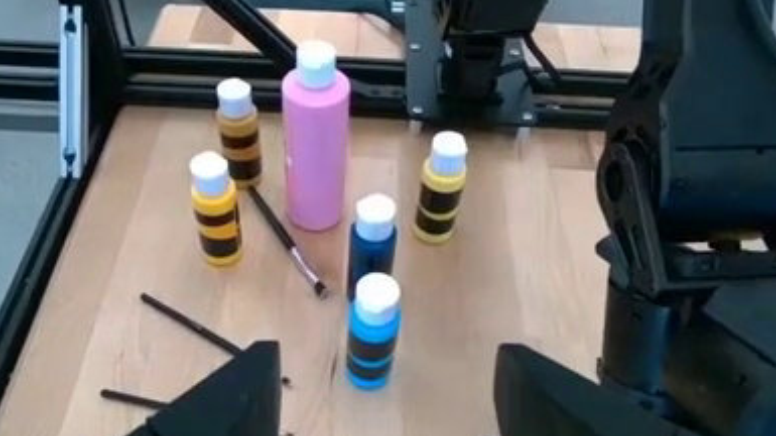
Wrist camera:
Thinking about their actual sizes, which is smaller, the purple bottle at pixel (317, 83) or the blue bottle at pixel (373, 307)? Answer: the blue bottle
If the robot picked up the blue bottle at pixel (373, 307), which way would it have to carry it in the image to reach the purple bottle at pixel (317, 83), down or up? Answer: up
